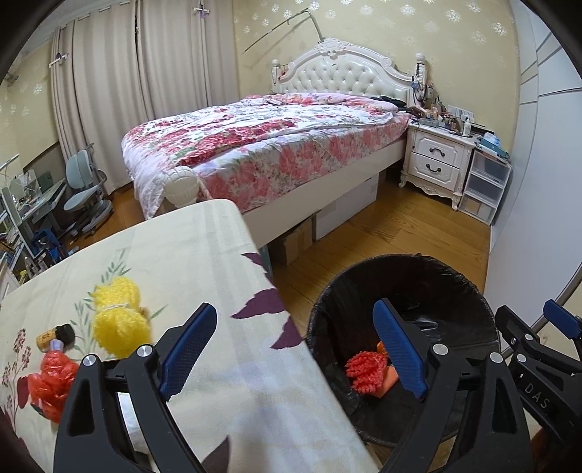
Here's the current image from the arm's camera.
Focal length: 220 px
When the yellow pompom at (118, 320) and the table at (204, 255) are compared by distance to the camera, the closer is the yellow pompom.
Taking depth into account, the table at (204, 255) and the yellow pompom at (118, 320) are 130 mm apart.
By my estimate, point (302, 375) is 143 mm from the camera.
A straight line from point (411, 270) to point (167, 127) would be 1721 mm long.
Measured from the camera, point (198, 108) is 2333 mm away.
The estimated depth of point (182, 372) from the camera is 71 mm.
Relative to the camera, point (458, 305) sits at a depth of 268 mm.
Straight-line distance, point (182, 372) to point (302, 375): 100 mm.
